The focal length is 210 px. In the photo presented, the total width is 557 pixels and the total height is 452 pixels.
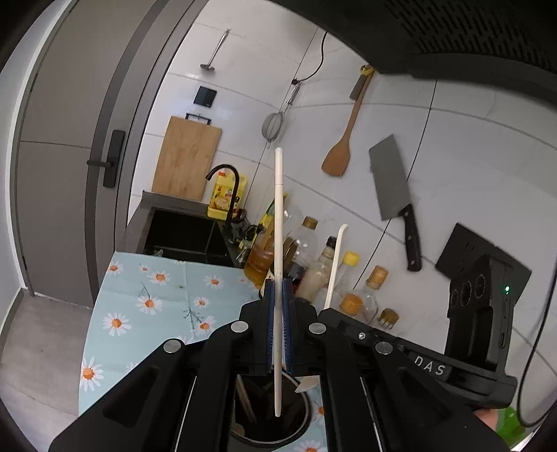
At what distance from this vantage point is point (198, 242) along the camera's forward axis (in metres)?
1.02

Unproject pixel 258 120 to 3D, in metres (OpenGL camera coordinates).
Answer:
(-0.104, 0.554, -0.952)

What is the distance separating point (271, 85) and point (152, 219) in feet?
2.74

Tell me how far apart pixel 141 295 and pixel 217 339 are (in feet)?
1.50

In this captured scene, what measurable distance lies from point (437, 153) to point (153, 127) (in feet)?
3.43

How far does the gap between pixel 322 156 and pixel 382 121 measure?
0.23 meters

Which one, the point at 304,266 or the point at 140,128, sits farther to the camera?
the point at 140,128

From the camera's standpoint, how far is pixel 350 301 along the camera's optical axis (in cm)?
34.1

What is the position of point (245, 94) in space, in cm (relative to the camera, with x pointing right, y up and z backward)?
(-16.2, 65.8, -86.5)

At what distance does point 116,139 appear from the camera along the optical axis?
0.71 meters

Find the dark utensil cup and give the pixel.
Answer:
(269, 422)

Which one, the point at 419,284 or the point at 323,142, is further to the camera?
the point at 323,142

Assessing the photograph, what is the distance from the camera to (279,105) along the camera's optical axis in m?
0.95

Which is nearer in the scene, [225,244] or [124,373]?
[124,373]

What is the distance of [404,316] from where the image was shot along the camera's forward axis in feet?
1.10

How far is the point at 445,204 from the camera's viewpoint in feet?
0.98

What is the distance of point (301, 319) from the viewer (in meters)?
0.09

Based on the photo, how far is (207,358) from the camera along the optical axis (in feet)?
0.20

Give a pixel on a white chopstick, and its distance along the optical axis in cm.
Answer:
(278, 243), 13.3 cm
